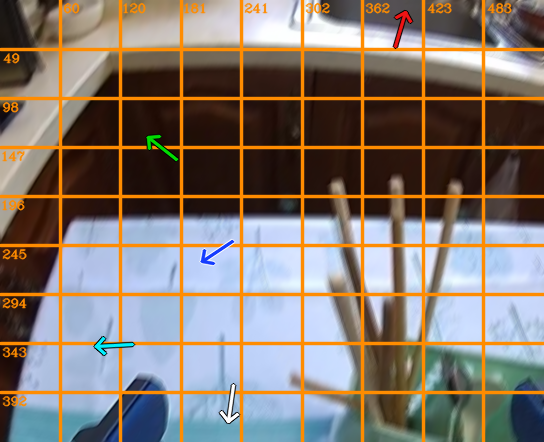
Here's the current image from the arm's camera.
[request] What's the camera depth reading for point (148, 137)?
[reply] 0.745m
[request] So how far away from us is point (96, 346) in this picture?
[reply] 0.378m
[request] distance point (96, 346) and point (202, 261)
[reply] 0.143m
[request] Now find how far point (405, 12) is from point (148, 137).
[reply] 0.606m
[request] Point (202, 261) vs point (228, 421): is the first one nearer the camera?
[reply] no
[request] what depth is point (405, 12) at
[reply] 0.834m
